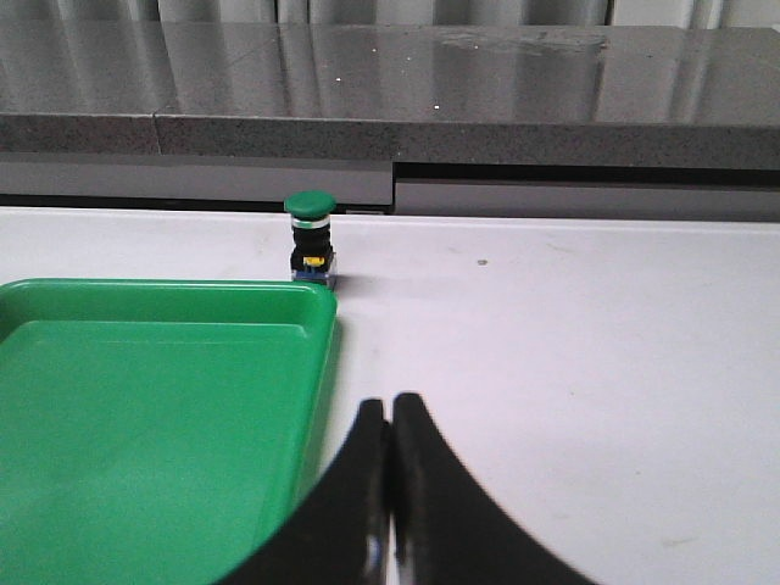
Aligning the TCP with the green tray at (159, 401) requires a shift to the left.
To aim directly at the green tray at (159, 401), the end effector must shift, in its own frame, down.
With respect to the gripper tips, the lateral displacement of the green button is 0.060 m to the left.
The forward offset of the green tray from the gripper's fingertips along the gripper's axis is 0.224 m.
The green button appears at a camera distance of 0.439 m.
